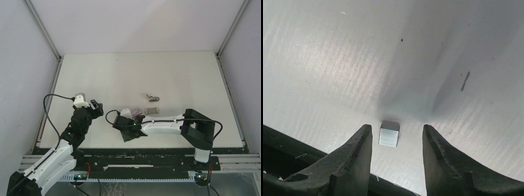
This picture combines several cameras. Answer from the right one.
| distance camera to the table near (x=299, y=33) | 14.7 centimetres. |
| dist the spot at pixel (x=264, y=18) to the table near (x=299, y=33) | 2.2 centimetres. |
| the spot at pixel (x=436, y=170) depth (from camera) | 9.4 centimetres. |
| measured depth of the spot at pixel (x=430, y=35) | 13.7 centimetres. |
| the spot at pixel (x=483, y=115) distance from lens | 15.2 centimetres. |
| depth of the spot at pixel (x=430, y=113) | 15.6 centimetres. |
| d(the spot at pixel (x=430, y=113), the spot at pixel (x=436, y=170)) | 6.5 centimetres. |
| depth at the spot at pixel (x=456, y=88) | 14.7 centimetres. |
